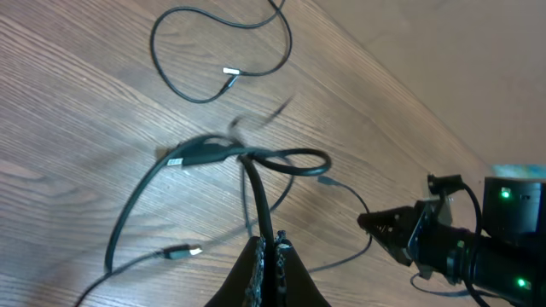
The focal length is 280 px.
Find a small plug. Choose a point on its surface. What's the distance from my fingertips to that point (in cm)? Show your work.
Where the fingertips would meet: at (271, 252), depth ≈ 9.5 cm
Small plug: at (177, 251), depth ≈ 43.2 cm
Forward = object depth − fingertip depth = 43.2 − 9.5 = 33.7 cm
Right of the fingertips ≈ -15.1 cm
Down from the fingertips ≈ 12.0 cm
Distance = √(forward² + right² + down²) = √(33.7² + (-15.1)² + 12.0²) = 38.8 cm
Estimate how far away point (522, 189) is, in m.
0.27
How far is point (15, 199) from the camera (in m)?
0.34
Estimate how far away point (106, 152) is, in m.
0.40
